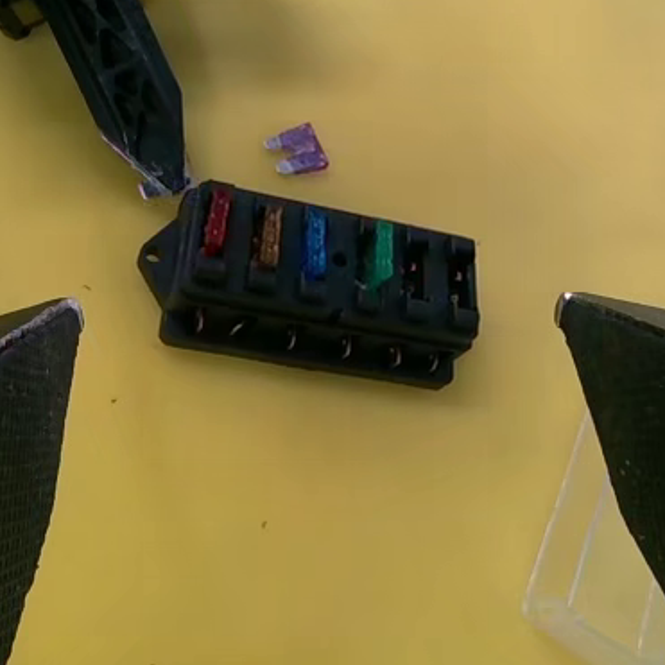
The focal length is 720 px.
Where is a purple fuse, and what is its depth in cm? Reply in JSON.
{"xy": [303, 151], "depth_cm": 24.7}
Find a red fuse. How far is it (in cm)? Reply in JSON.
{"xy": [219, 199], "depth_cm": 19.7}
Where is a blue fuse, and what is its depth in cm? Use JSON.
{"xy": [316, 219], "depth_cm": 20.7}
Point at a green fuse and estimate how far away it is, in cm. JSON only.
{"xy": [384, 235], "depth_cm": 21.1}
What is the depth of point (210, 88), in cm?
25.8
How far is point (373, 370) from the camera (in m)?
0.214
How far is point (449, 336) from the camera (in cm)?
20.9
